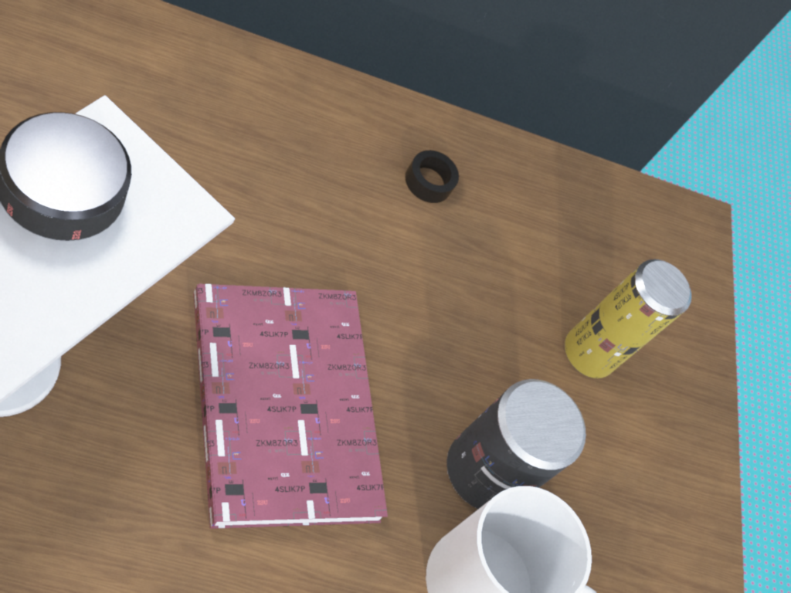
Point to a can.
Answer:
[63, 175]

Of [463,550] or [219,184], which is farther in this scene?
[219,184]

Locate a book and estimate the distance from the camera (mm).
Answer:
(286,408), 914 mm

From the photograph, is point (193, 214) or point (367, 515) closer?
point (193, 214)

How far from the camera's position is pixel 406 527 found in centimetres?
92.0

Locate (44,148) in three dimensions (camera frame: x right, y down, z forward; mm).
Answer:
(-230, -97, 758)

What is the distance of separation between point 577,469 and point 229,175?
398mm

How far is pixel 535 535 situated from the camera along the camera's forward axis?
909mm

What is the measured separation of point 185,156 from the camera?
1.015m

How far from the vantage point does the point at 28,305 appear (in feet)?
2.427

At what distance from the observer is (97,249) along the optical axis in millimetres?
776

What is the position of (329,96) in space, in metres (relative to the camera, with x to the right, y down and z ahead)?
(-0.063, -0.191, 1.106)

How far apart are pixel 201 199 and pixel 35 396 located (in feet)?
0.638

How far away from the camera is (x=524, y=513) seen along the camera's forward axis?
0.897 meters

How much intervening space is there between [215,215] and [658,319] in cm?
37.7

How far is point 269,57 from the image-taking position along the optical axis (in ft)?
3.617

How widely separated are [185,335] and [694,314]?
19.89 inches

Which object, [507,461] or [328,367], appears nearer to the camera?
[507,461]

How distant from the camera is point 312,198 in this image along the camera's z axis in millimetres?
1041
